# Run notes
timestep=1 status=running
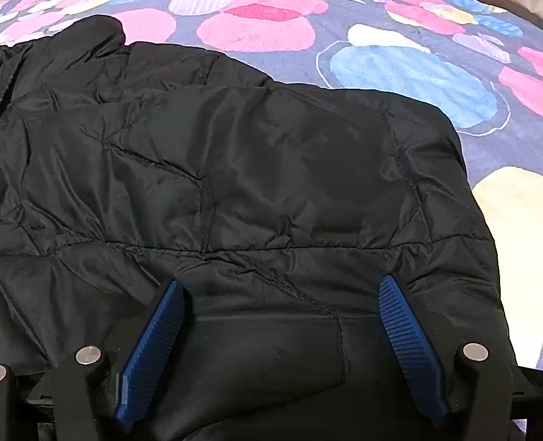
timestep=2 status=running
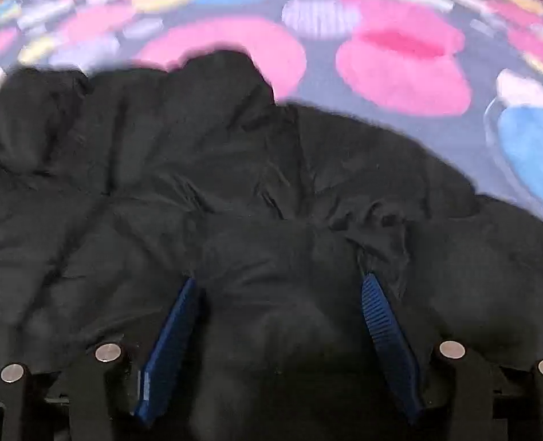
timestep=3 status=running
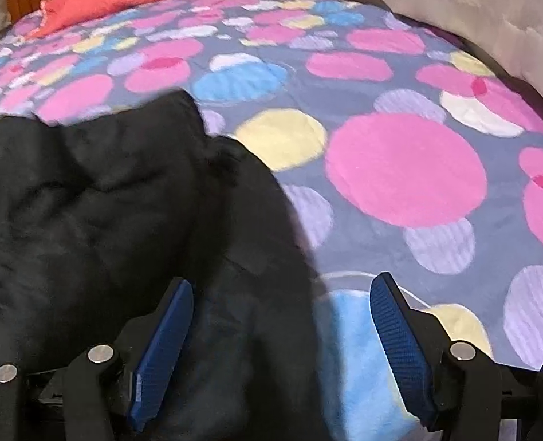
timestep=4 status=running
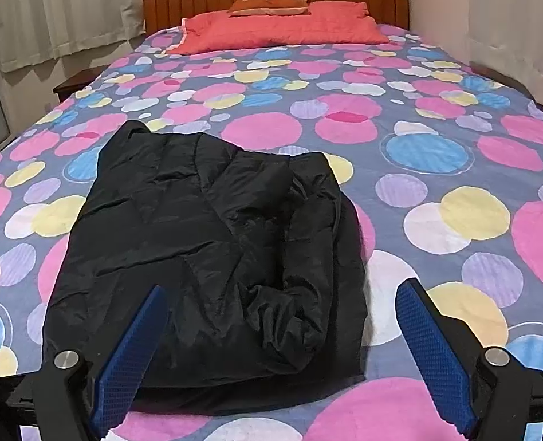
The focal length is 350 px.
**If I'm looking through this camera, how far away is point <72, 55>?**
The camera is 180.0 cm from point <72, 55>.

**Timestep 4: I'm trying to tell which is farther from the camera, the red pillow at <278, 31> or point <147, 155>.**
The red pillow at <278, 31> is farther.

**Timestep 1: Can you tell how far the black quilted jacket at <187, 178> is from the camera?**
It's 13.2 cm away.

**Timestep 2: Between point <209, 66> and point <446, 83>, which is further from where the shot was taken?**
Point <446, 83> lies farther out.

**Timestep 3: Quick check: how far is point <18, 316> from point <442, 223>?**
My estimate is 29.2 cm.

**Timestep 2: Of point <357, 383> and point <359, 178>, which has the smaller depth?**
Should be point <357, 383>.

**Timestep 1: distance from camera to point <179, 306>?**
That's 10.3 cm.

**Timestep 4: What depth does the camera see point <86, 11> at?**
Looks like 158.0 cm.

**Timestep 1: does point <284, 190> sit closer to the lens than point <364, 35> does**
yes

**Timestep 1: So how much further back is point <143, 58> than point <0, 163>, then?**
That's about 5.5 cm.

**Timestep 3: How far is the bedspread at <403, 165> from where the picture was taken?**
Looks like 31.5 cm.

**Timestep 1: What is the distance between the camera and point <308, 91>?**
Point <308, 91> sits about 15.4 cm away.

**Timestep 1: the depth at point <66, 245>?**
Maybe 12.0 cm.

